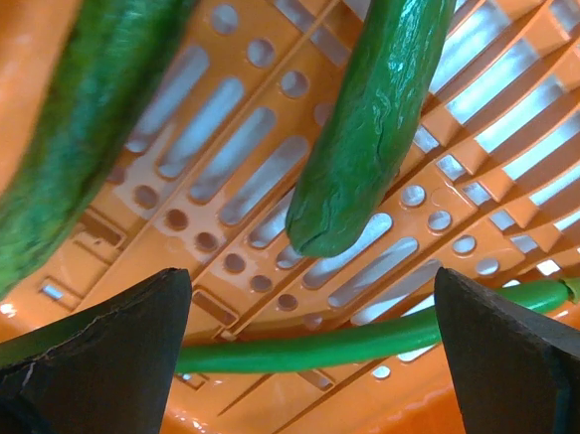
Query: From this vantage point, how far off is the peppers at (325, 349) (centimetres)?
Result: That's 19.4 cm.
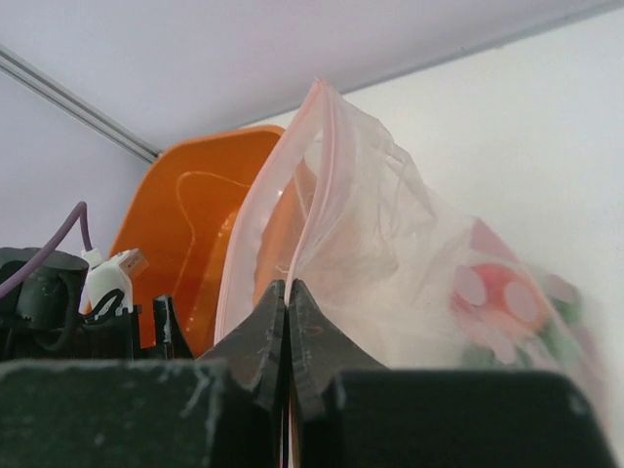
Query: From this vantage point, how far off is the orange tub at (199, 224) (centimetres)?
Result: That's 62.5 cm.
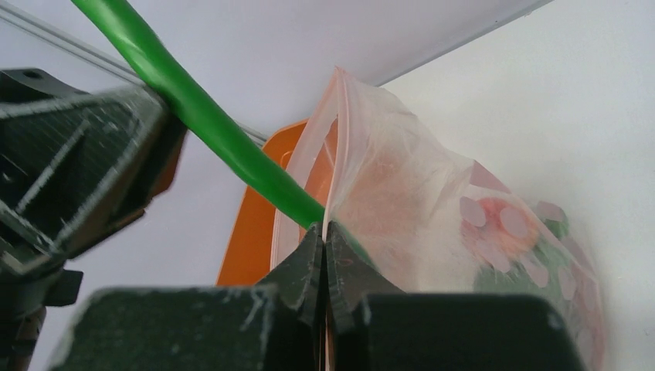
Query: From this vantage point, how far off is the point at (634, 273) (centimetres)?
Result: That's 29.9 cm.
